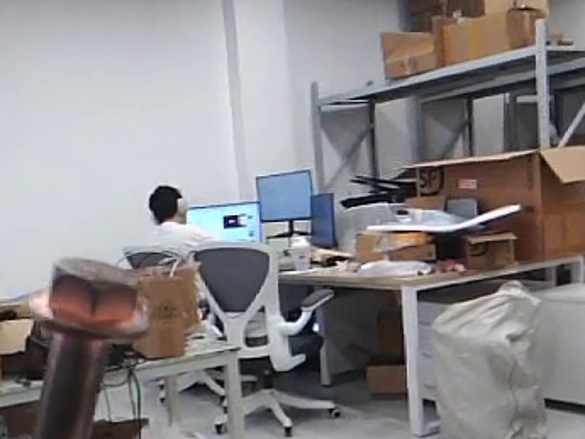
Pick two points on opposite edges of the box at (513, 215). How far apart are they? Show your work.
True size: about 48.4 cm
Edges: (507, 152), (519, 262)
Size in the image = sqrt((519 - 507)^2 + (262 - 152)^2) = 111 px
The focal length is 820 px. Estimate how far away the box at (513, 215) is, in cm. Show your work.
Distance from the camera = focal length * true size / size in the image = 820 * 48.4 / 111 = 357.5 cm
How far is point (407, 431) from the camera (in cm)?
367.7
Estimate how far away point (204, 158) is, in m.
4.975
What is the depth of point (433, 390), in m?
3.628
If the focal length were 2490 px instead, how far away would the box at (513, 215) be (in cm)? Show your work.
Distance from the camera = focal length * true size / size in the image = 2490 * 48.4 / 111 = 1085.7 cm
